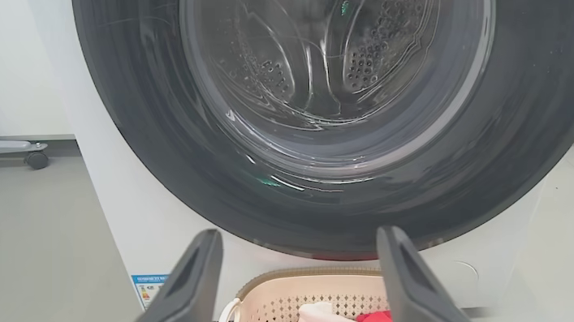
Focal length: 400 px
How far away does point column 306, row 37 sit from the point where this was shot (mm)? 461
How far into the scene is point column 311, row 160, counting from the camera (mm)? 479
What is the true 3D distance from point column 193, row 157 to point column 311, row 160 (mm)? 137
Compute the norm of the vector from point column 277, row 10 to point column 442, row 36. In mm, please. 178
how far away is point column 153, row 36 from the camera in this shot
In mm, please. 399
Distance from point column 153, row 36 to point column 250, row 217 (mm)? 216
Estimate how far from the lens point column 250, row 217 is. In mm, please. 462
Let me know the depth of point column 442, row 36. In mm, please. 424
